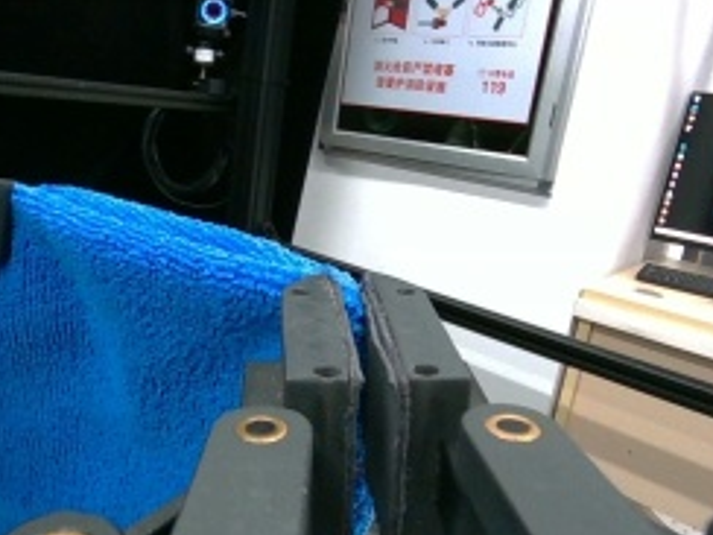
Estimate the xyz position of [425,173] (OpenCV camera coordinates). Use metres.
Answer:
(0.158, -0.221, 1.540)

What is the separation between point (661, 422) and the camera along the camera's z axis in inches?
52.13

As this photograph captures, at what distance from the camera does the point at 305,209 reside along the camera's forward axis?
5.825ft

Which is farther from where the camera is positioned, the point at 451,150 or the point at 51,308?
the point at 451,150

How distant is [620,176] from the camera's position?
1421 millimetres

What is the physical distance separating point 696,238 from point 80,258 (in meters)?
1.683

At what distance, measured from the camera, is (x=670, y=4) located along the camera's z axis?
1397 millimetres

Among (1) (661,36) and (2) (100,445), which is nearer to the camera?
(2) (100,445)

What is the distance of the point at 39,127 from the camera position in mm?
1215

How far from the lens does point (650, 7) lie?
1.368 meters

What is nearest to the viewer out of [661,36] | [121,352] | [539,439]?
[539,439]

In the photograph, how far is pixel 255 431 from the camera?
71mm

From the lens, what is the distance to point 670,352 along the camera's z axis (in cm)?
126.3

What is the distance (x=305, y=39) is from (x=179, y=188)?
44.4cm

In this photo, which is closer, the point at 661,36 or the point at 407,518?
the point at 407,518

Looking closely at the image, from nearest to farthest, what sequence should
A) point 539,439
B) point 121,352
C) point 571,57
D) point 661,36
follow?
point 539,439 < point 121,352 < point 571,57 < point 661,36

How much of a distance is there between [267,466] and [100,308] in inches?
4.54

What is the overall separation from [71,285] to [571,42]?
130.0 cm

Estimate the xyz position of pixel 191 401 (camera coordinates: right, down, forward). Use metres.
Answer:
(-0.042, 0.034, 0.156)

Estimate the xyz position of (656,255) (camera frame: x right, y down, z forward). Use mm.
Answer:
(745, -27, 1675)

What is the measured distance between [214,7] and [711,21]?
117.6 centimetres

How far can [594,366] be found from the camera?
41.21 inches

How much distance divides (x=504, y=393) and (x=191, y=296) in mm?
1414
